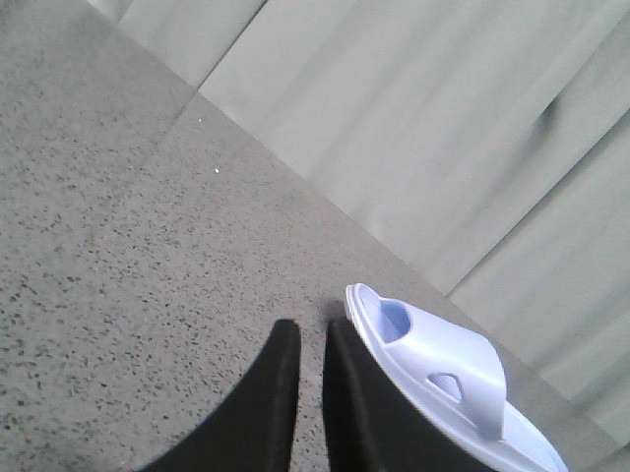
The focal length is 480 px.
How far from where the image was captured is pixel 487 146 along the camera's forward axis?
627 mm

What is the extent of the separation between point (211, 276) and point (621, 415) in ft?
2.467

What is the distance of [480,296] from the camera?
0.694m

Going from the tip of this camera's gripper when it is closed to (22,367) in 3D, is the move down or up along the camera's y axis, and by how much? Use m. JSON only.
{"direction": "down", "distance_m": 0.020}

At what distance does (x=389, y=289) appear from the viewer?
53.6cm

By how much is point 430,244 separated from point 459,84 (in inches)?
8.48

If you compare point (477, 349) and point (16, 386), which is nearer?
point (16, 386)

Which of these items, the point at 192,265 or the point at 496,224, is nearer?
the point at 192,265

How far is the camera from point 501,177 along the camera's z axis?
0.640m

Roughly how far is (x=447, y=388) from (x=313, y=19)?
0.440m

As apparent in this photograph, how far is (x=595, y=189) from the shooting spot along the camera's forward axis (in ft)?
2.083

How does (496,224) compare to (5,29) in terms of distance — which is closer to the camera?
(5,29)

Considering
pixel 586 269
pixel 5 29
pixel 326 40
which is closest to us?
pixel 5 29

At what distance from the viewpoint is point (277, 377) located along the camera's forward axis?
85 millimetres

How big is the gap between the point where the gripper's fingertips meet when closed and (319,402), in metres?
0.180

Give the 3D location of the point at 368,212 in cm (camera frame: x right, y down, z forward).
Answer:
(7.3, -0.5, 66.7)

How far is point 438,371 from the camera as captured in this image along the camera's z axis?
337 mm

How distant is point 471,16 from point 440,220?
0.258m

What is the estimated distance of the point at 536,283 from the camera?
686 millimetres

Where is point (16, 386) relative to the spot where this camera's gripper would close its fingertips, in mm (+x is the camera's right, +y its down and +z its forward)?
(-101, 25, 49)

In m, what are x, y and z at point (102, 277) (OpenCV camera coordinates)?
(-0.102, 0.029, 0.235)

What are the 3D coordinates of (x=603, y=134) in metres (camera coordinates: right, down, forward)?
(0.361, -0.103, 0.614)

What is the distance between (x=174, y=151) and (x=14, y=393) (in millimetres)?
278

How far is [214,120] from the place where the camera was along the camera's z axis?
0.569 metres

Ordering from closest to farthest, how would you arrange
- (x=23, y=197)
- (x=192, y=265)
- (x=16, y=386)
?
1. (x=16, y=386)
2. (x=23, y=197)
3. (x=192, y=265)

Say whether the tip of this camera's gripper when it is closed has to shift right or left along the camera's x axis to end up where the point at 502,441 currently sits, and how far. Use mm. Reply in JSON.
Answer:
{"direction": "right", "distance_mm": 134}

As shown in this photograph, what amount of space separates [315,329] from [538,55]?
0.456 m
